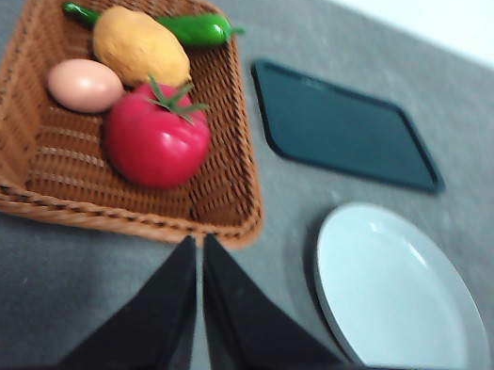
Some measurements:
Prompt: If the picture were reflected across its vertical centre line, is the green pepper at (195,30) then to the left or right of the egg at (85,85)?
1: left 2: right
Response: 1

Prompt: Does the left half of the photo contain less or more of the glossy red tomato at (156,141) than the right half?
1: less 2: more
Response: 2

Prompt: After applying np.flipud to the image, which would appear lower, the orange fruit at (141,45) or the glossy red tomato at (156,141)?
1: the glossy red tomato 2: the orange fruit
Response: 2

